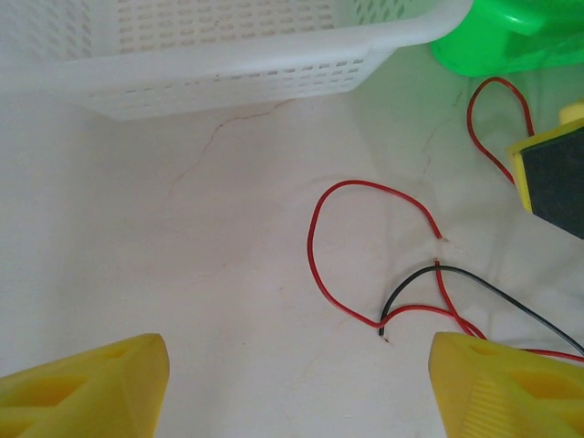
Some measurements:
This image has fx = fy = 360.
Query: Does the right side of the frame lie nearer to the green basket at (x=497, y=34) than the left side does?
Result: yes
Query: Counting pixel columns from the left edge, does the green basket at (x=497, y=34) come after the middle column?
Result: yes
